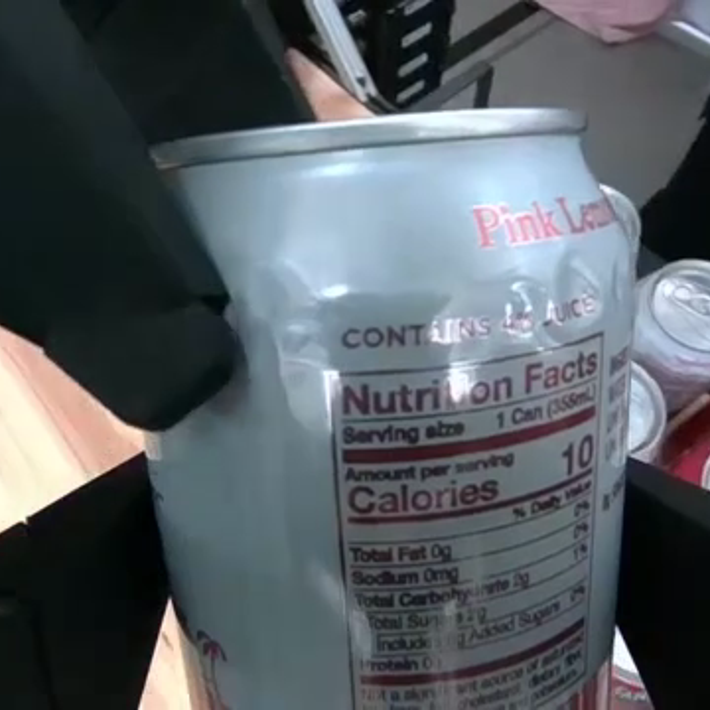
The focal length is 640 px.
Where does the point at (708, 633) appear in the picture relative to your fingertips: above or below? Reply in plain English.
In the picture, the point at (708, 633) is below the fingertips.
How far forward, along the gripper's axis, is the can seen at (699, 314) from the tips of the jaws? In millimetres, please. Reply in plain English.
To be level with the can seen at (699, 314), the gripper must still advance 223 mm.
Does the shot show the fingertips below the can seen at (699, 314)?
Yes.
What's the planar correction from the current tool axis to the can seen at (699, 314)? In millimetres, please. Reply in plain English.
The sideways and vertical offset from the gripper's axis to the can seen at (699, 314) is 186 mm right and 34 mm down.
